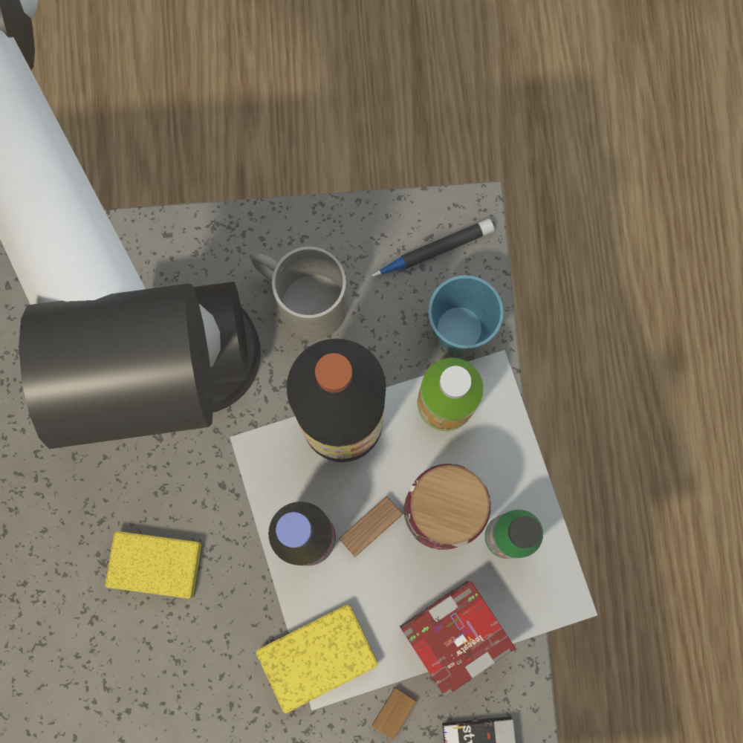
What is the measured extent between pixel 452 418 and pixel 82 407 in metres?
0.464

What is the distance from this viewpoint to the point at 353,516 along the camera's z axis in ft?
3.875

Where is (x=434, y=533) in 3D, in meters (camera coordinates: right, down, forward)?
(0.060, 0.156, 1.055)

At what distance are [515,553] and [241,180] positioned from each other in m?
1.035

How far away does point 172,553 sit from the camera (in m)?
1.146

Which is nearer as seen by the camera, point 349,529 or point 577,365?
point 349,529

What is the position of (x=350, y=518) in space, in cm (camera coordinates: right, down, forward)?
(-2.3, 15.8, 118.1)

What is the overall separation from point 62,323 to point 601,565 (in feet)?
4.088

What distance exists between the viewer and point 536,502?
1.184 m

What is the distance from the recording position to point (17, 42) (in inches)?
36.34

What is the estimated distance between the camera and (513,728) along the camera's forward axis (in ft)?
3.674

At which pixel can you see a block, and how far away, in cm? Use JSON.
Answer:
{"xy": [394, 713], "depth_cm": 113.3}

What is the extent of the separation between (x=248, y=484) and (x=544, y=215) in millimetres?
906

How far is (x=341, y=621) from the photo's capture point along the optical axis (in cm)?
113.4

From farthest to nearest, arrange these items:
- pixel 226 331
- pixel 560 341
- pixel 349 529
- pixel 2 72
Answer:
pixel 560 341, pixel 349 529, pixel 226 331, pixel 2 72

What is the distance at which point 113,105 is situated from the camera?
191.7 cm

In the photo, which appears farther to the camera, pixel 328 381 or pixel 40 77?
pixel 40 77

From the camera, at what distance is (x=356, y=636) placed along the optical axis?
3.712ft
